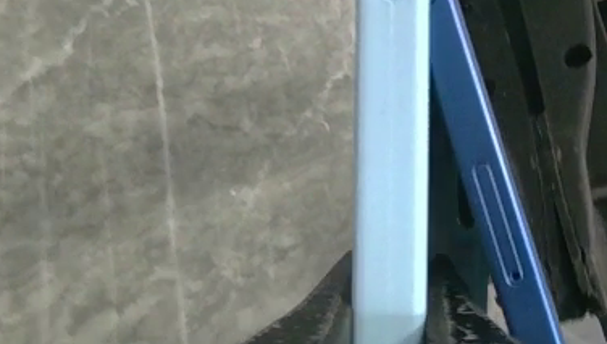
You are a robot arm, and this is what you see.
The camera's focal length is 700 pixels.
Operator: point 577,259 further than 6.2 centimeters from cam
Robot: Yes.
Operator: Verify: point 578,209 has smaller depth from the camera than the light-blue case.
Robot: No.
Operator: For this image, determine the depth of point 44,170. Tell me briefly.
Robot: Point 44,170 lies at roughly 38.1 centimeters from the camera.
Operator: What's the camera depth reading for the dark-blue phone? Tell me briefly.
Robot: The dark-blue phone sits 12.2 centimeters from the camera.
